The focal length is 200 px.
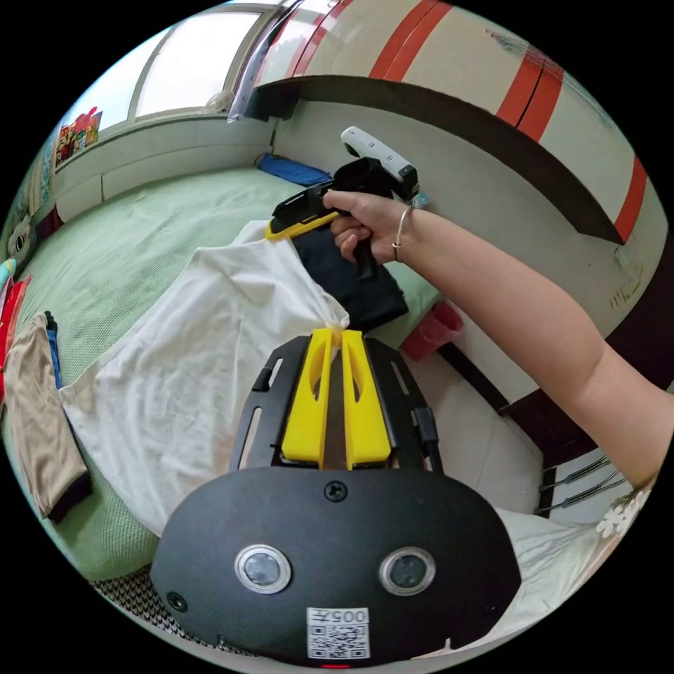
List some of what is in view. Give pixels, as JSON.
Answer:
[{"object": "tan garment", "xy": [34, 414]}, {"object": "white t-shirt", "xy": [196, 351]}, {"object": "green bed", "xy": [141, 232]}]

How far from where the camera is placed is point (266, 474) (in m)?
0.05

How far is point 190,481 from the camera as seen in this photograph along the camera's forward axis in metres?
0.18

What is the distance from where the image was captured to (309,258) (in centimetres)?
41.6

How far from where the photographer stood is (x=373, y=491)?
0.152ft

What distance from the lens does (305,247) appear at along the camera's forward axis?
42.2 centimetres

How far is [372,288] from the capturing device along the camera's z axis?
1.289 ft
